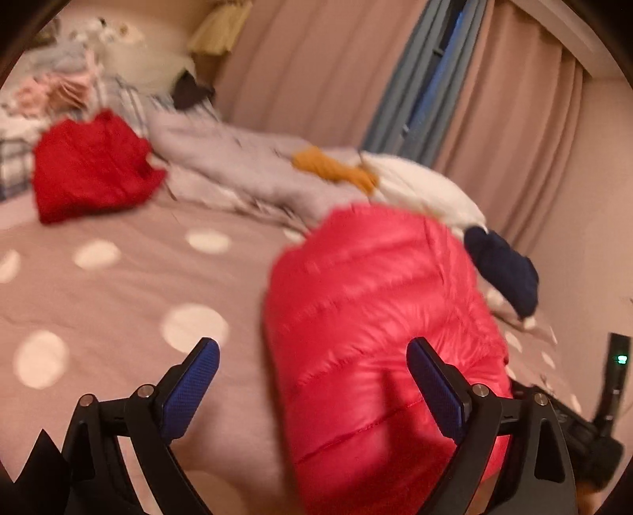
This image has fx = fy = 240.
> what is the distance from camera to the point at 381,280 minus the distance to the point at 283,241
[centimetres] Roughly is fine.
-30 centimetres.
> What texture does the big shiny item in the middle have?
It has a puffy, quilted texture with stitched seams.
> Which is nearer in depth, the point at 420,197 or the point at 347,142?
The point at 420,197.
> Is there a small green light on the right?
Yes, there is
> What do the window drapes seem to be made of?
Fabric
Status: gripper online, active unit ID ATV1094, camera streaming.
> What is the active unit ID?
ATV1094
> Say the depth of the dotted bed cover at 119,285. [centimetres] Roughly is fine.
23 centimetres.
